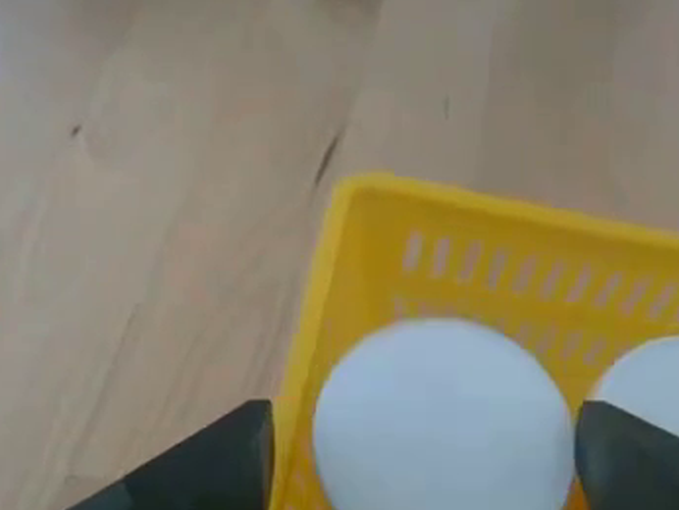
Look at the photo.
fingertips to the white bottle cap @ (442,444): 0.2 inches
